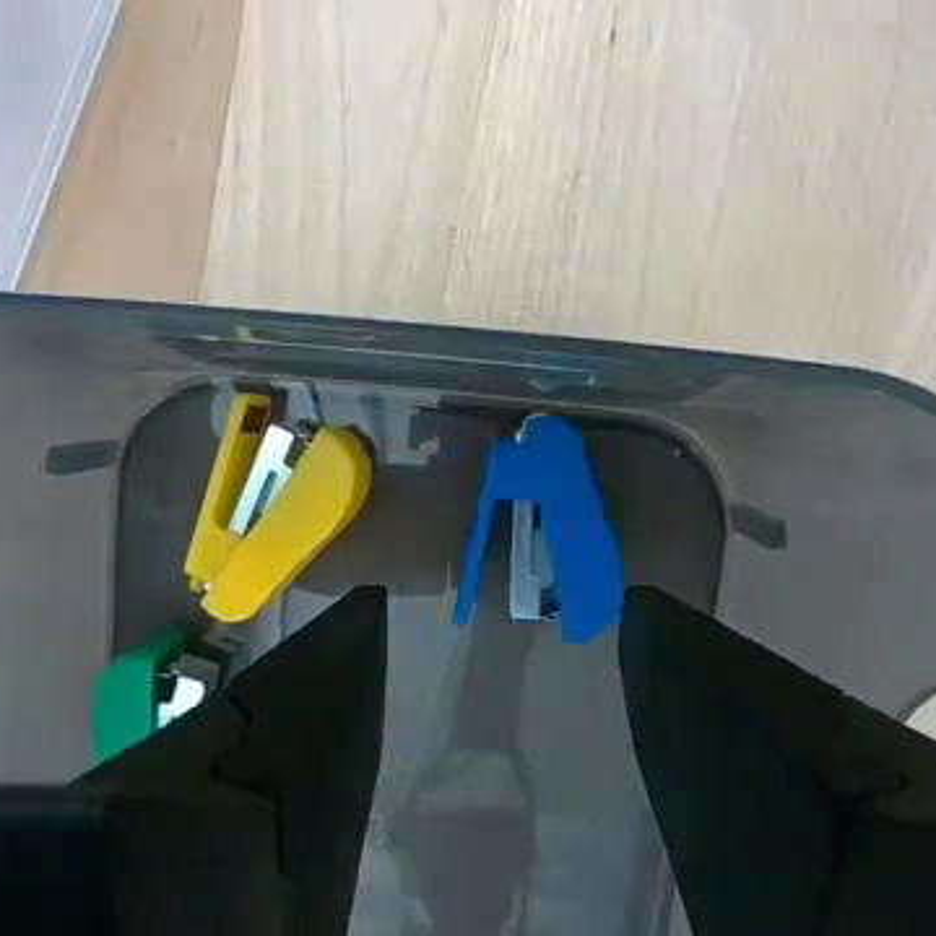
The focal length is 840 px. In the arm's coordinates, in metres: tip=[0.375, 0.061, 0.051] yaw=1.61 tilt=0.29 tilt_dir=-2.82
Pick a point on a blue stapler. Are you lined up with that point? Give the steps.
Blue stapler: at (568, 562)
Going straight down, the gripper lands at: (500, 555)
Offset right in the image ~ 0.011 m
Offset up in the image ~ 0.001 m
Image right, in the arm's axes = (cos(yaw), sin(yaw)) = (cos(1.61), sin(1.61)) = (-0.039, 0.999)
Image up, in the arm's axes = (-sin(yaw), cos(yaw)) = (-0.999, -0.039)
Move = offset right * image right + offset up * image up = 0.011 * (-0.039, 0.999) + 0.001 * (-0.999, -0.039) = (-0.001, 0.011) m
New position = tip + move = (0.375, 0.061) + (-0.001, 0.011) = (0.374, 0.072) m
Distance to move = sqrt((-0.001)**2 + 0.011**2) = 0.011 m
Lined up (within 0.02 m)? 0.011 < 0.02, so yes
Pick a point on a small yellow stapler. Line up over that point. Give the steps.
Small yellow stapler: at (287, 492)
Going straight down, the gripper lands at: (500, 555)
Offset right in the image ~ -0.040 m
Offset up in the image ~ 0.013 m
Image right, in the arm's axes = (cos(yaw), sin(yaw)) = (cos(1.61), sin(1.61)) = (-0.039, 0.999)
Image up, in the arm's axes = (-sin(yaw), cos(yaw)) = (-0.999, -0.039)
Move = offset right * image right + offset up * image up = -0.040 * (-0.039, 0.999) + 0.013 * (-0.999, -0.039) = (-0.011, -0.040) m
New position = tip + move = (0.375, 0.061) + (-0.011, -0.040) = (0.364, 0.021) m
Distance to move = sqrt((-0.011)**2 + (-0.040)**2) = 0.041 m
Lined up already (within 0.02 m)? 0.041 >= 0.02, so no
